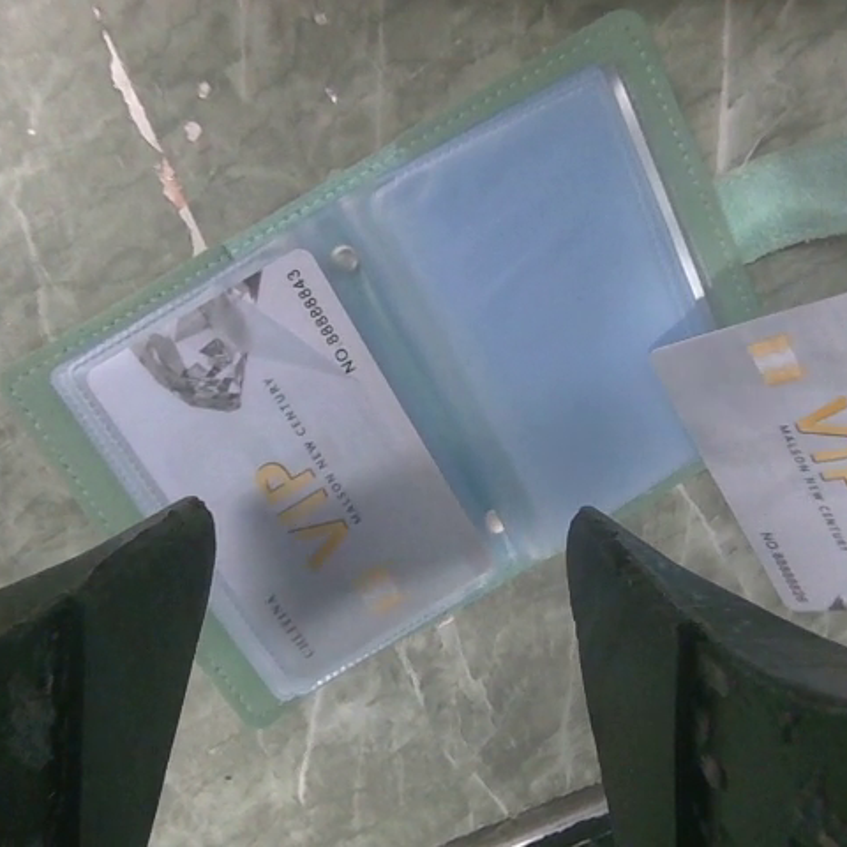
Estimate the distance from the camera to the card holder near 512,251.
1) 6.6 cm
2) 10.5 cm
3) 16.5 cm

3

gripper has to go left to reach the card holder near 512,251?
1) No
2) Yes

1

